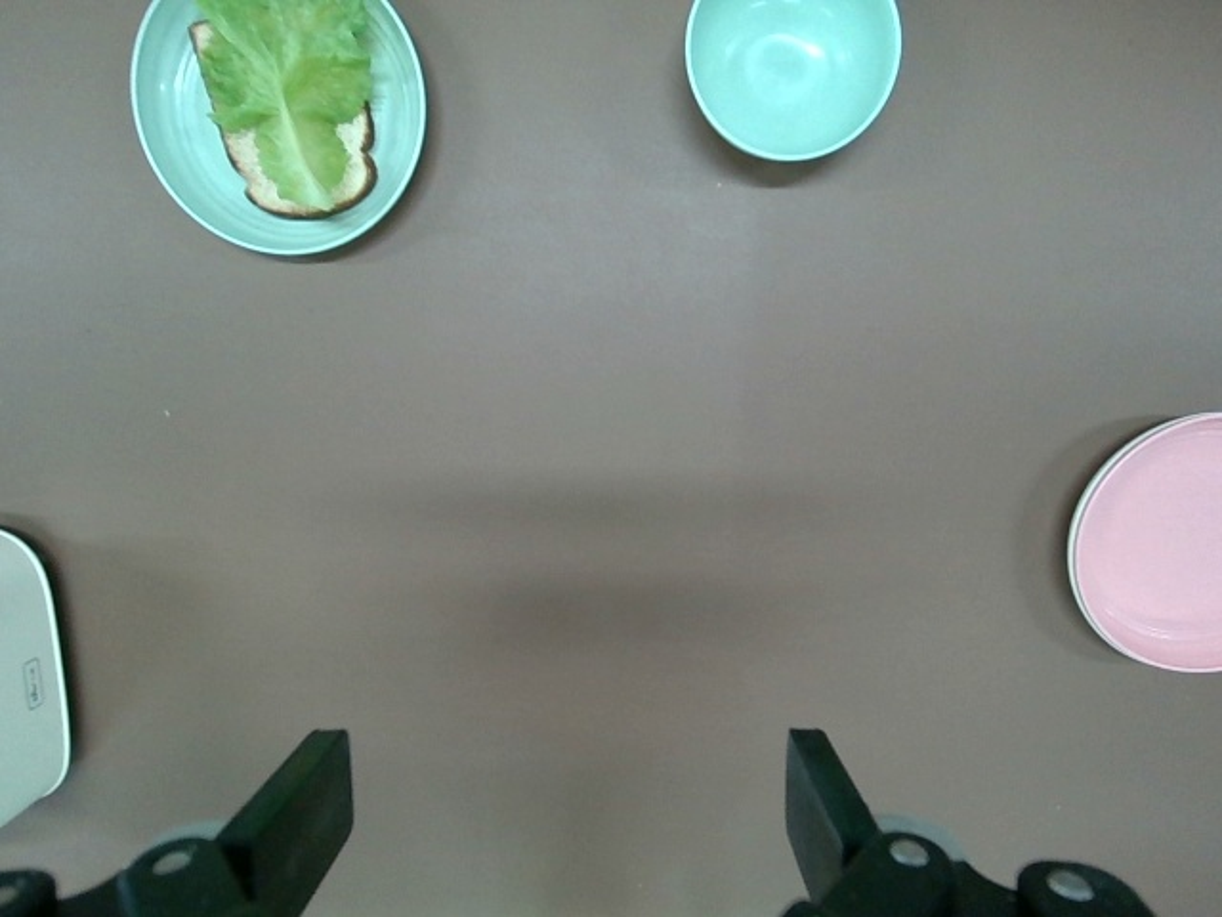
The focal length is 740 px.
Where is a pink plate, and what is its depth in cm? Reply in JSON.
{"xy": [1148, 520], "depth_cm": 55.4}
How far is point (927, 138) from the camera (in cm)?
51.8
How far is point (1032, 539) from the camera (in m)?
0.567
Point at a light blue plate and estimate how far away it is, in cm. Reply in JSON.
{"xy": [791, 77], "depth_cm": 50.4}
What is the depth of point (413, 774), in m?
0.613
